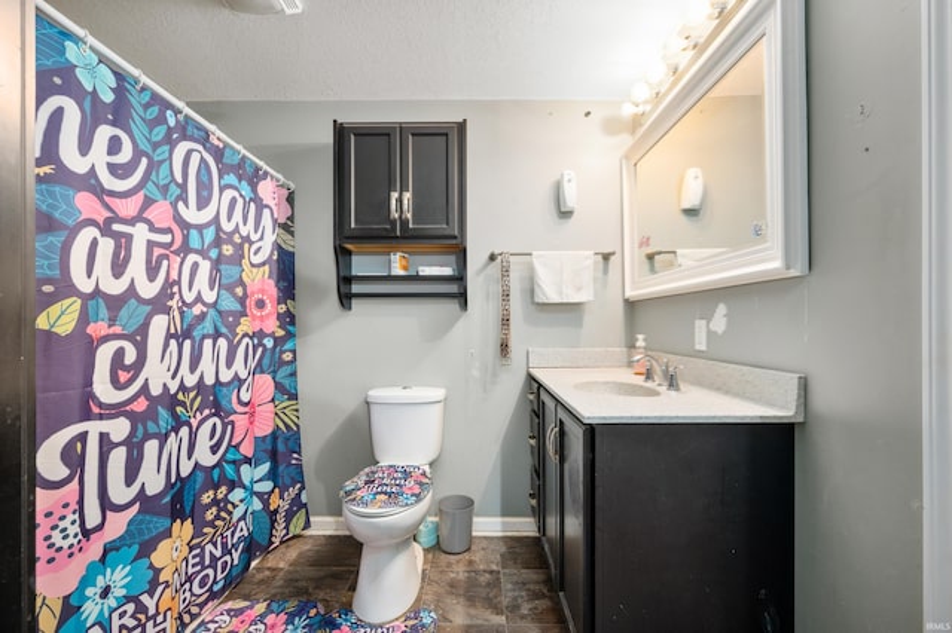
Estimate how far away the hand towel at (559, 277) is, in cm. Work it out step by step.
Edges: (532, 277), (594, 277)
Real size ≈ 31.1 cm
Size in pixels = 594 - 532 = 62 px
Focal length ≈ 370 px
Depth = focal length * real size / size in pixels = 370 * 31.1 / 62 = 185.6 cm
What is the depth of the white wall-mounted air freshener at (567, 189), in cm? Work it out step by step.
Edges: (568, 170), (568, 213)
Real size ≈ 22.3 cm
Size in pixels = 213 - 170 = 43 px
Depth = focal length * real size / size in pixels = 370 * 22.3 / 43 = 191.9 cm
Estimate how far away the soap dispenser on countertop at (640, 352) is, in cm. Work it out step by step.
Edges: (640, 333), (640, 375)
Real size ≈ 19.7 cm
Size in pixels = 375 - 333 = 42 px
Depth = focal length * real size / size in pixels = 370 * 19.7 / 42 = 173.5 cm
